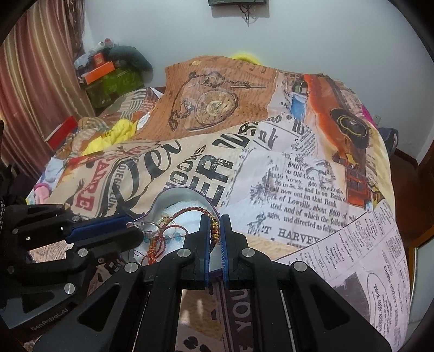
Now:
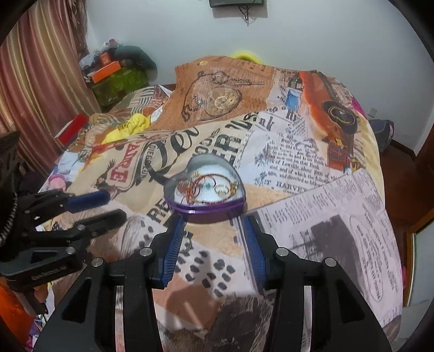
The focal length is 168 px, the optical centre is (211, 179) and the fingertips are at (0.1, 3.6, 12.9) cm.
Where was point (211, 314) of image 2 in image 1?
out of view
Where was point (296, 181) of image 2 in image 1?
[305, 226]
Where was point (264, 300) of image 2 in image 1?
out of view
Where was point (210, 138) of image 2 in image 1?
[191, 159]
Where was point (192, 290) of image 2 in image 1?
out of view
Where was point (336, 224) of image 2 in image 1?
[350, 288]
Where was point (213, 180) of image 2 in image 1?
[184, 230]
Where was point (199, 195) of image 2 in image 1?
[164, 252]
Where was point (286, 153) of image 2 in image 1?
[293, 184]
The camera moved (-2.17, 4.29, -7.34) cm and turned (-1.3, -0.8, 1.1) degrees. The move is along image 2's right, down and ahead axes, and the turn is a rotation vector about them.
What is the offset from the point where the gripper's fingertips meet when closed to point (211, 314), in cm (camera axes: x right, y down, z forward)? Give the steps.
In image 1: out of view, so can't triangulate
Estimated depth ≈ 12.1 cm
Right of the camera ≈ 0.0 cm
Down from the camera ≈ 12.9 cm
From the fingertips = (right, down, depth) − fingertips = (0.0, 12.9, 12.1) − (0.1, 3.6, 12.9) = (-0.1, 9.3, -0.8) cm
Between the fingers? no
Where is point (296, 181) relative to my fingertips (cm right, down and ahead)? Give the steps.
In image 1: (305, 226)
Lens distortion: too large to triangulate
Estimated depth ≈ 22.7 cm
Right of the camera ≈ 12.6 cm
Down from the camera ≈ 0.3 cm
From the fingertips = (right, down, depth) − fingertips = (12.6, 0.3, 22.7) − (0.1, 3.6, 12.9) = (12.5, -3.3, 9.8) cm
Between the fingers? no
